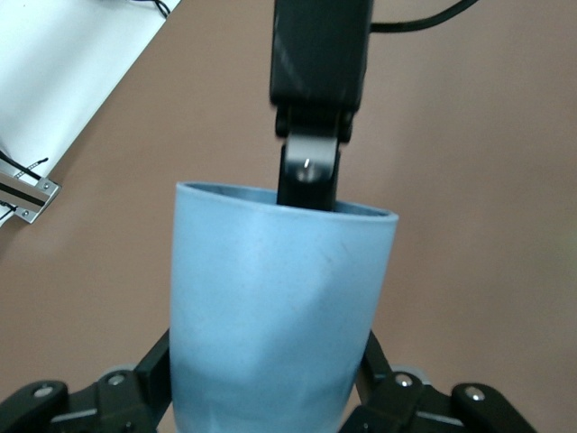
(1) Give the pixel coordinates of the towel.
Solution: I'd need a view that shows the towel, and this one doesn't.
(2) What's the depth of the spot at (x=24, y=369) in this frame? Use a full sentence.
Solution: The z-distance from the camera to the spot at (x=24, y=369) is 553 mm.
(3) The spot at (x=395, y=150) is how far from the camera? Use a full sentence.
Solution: From the lens, the spot at (x=395, y=150) is about 633 mm away.
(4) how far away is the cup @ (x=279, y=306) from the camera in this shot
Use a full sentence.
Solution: The camera sees the cup @ (x=279, y=306) at a depth of 100 mm.
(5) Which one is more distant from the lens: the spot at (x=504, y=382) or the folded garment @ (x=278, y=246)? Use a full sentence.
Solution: I can't tell, because I don't see any folded garment.
